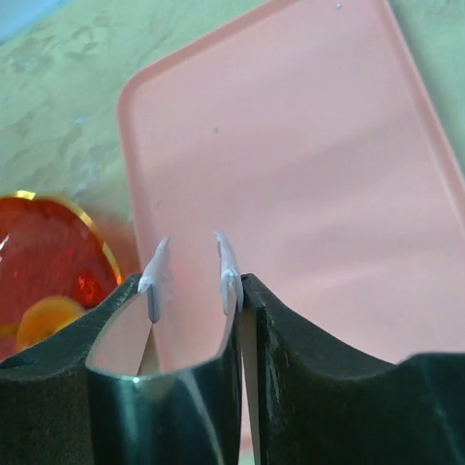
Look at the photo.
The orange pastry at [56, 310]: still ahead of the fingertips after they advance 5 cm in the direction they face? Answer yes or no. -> yes
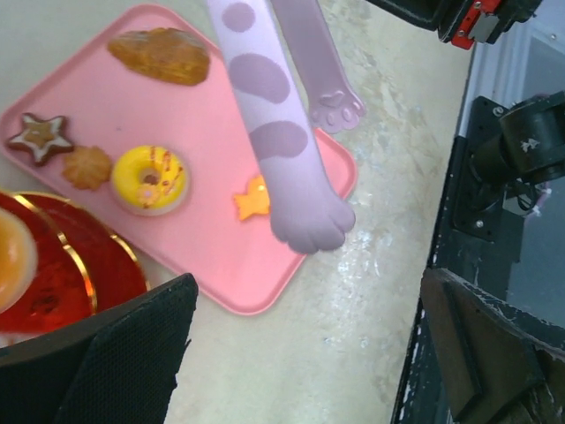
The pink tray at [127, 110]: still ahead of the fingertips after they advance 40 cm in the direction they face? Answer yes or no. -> no
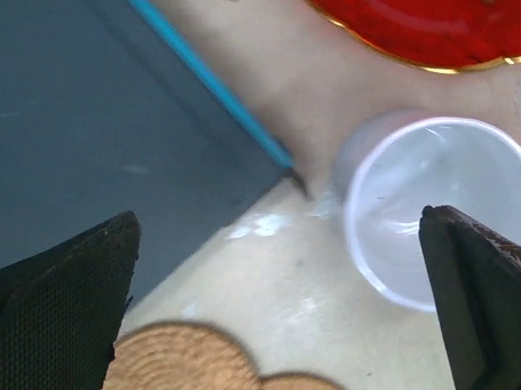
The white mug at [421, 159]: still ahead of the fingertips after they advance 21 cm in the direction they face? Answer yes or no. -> no
